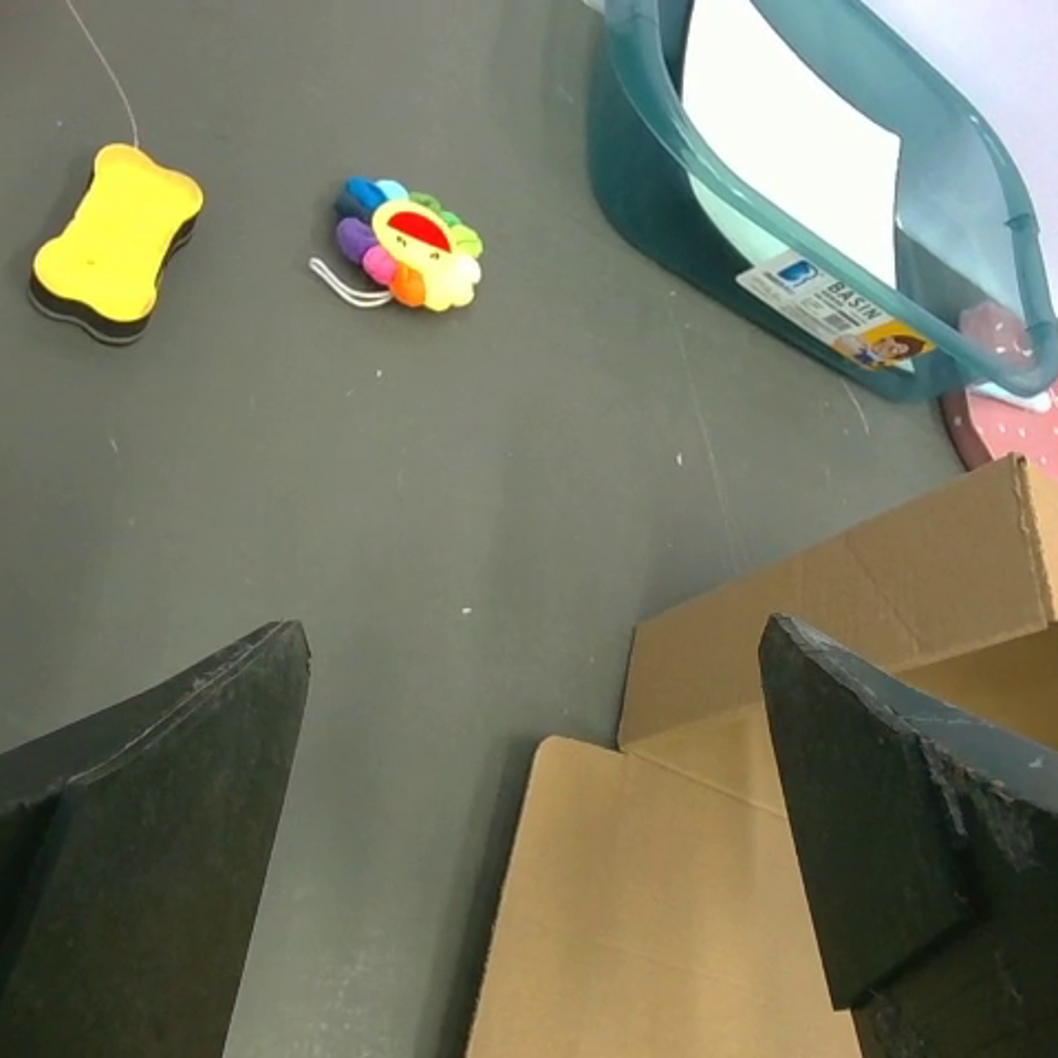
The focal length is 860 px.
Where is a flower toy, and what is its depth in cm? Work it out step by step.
Position in the image: (397, 232)
Edge pixels: (337, 228), (477, 284)
Apparent size = √((477 − 337)² + (284 − 228)²) = 151 px
Physical size ≈ 6.6 cm
Distance = focal length × physical size / apparent size = 860 × 6.6 / 151 = 37.6 cm
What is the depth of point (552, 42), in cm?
50.7
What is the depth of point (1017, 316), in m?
0.584
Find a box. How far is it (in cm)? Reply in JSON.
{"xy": [653, 935], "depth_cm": 34.7}
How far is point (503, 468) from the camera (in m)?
0.384
